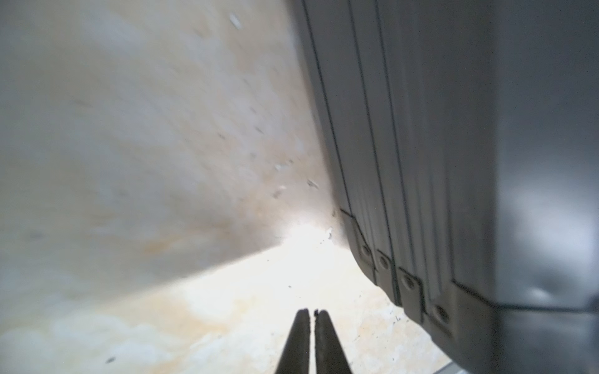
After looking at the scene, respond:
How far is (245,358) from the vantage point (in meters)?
0.134

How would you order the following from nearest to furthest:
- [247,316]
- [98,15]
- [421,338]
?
[98,15] < [247,316] < [421,338]

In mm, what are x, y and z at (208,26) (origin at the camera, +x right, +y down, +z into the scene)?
(-40, -65, 88)

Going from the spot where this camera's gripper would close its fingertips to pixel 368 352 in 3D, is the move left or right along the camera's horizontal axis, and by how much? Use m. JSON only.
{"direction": "right", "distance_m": 0.056}

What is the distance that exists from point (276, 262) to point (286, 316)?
3.9 centimetres

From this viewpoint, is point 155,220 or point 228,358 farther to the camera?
point 228,358

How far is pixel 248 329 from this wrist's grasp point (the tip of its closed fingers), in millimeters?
57

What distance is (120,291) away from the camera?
0.328 feet

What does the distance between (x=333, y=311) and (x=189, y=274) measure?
0.330 feet

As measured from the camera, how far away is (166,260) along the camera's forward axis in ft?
0.340

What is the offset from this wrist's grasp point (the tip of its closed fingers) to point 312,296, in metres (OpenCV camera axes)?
(0.007, 0.016, 0.046)

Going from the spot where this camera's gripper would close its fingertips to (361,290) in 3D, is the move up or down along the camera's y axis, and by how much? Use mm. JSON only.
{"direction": "down", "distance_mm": 20}

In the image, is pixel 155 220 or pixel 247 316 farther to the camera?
pixel 247 316

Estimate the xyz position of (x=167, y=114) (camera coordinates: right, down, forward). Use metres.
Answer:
(-0.058, -0.031, 0.090)

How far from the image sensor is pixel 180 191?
9.9cm

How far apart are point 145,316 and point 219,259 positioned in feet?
0.143

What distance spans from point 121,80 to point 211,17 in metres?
0.044

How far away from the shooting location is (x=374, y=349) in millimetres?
178

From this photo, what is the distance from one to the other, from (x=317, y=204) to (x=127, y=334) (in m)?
0.117

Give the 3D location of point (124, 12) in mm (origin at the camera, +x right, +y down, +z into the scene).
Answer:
(-67, -63, 78)

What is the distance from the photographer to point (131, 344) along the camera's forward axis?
0.107 m

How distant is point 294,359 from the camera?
6.4 cm

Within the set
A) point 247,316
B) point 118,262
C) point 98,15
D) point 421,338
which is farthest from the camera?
point 421,338

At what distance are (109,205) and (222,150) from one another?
5.2cm

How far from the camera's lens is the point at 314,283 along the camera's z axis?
14.0 centimetres

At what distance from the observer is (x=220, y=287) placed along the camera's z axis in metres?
0.117
